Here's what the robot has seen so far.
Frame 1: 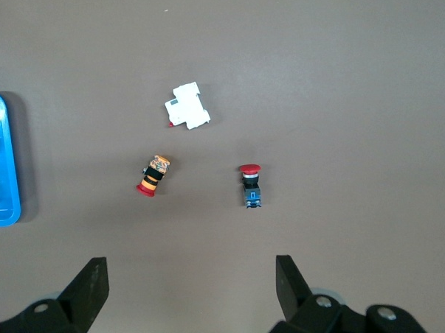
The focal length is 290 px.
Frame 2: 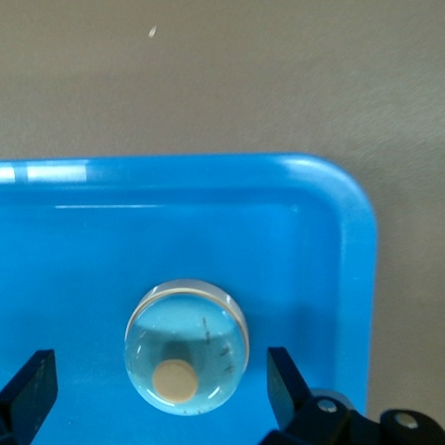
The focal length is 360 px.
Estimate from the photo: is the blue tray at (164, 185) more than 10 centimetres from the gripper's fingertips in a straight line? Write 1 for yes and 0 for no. 0
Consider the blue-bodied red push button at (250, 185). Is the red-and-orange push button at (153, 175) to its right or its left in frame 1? left
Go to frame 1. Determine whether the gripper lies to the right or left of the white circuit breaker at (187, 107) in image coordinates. right
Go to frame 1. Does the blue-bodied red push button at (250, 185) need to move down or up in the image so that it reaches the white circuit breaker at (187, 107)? up
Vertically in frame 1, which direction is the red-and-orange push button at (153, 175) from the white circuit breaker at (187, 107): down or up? down
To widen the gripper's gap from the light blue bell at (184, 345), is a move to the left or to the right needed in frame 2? left
